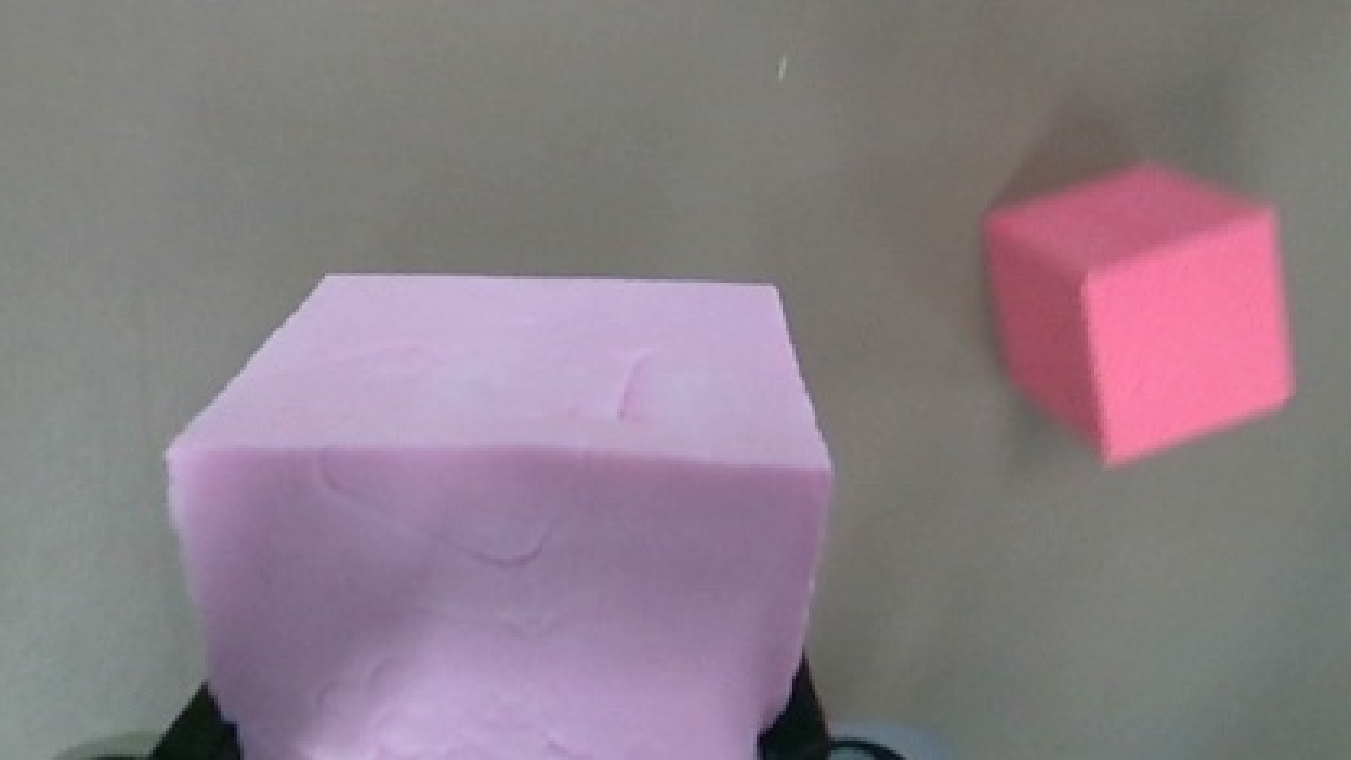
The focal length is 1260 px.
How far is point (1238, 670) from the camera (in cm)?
46.2
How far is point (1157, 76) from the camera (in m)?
0.398
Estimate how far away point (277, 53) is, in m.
0.349
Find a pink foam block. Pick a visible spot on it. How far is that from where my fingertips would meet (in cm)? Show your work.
Where the fingertips would meet: pixel (519, 654), depth ≈ 16.4 cm
Pink foam block: pixel (505, 518), depth ≈ 11.3 cm
Forward = object depth - fingertip depth = 11.3 - 16.4 = -5.1 cm
Right of the fingertips ≈ 0.2 cm
Down from the fingertips ≈ -3.1 cm
Straight-line distance = √(forward² + right² + down²) = √((-5.1)² + 0.2² + (-3.1)²) = 6.0 cm
